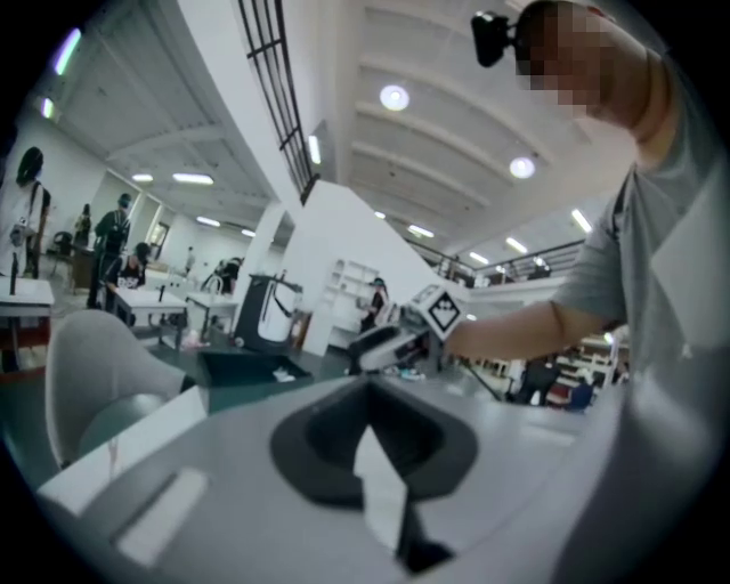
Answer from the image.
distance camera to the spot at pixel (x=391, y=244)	3.75 m
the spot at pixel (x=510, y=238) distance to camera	5.73 m
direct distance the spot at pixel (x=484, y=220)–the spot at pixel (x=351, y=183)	5.74 m
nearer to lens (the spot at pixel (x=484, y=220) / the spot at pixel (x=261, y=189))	the spot at pixel (x=261, y=189)
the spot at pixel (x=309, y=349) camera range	2.84 m
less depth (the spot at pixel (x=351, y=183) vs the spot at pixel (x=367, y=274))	the spot at pixel (x=367, y=274)
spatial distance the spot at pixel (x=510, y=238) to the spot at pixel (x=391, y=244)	5.88 m
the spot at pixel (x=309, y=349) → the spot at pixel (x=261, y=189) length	3.16 m
